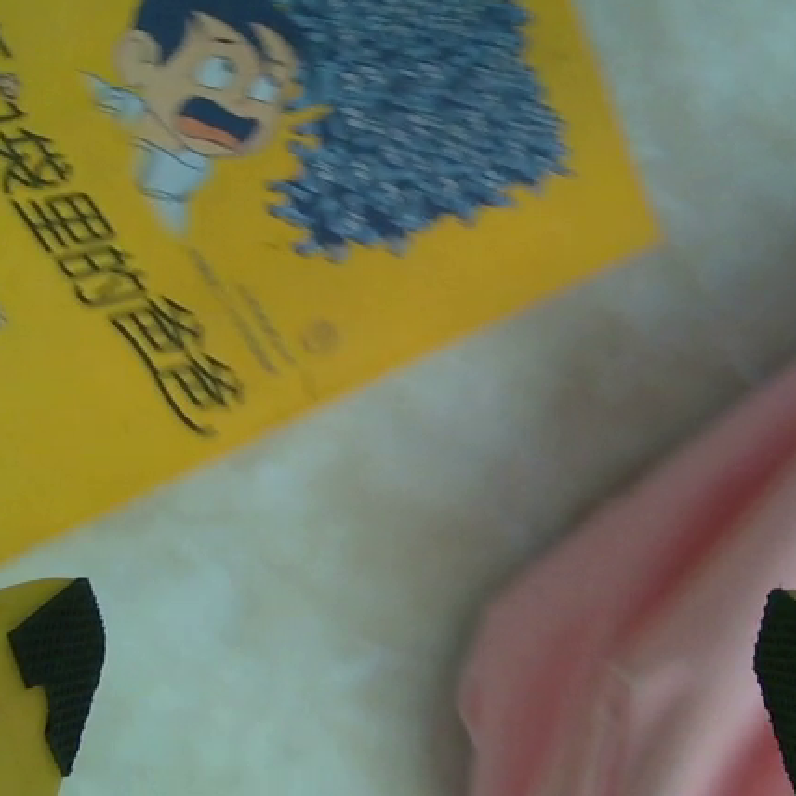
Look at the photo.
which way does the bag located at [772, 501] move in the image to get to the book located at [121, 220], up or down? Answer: up
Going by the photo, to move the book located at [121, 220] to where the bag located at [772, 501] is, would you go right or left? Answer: right
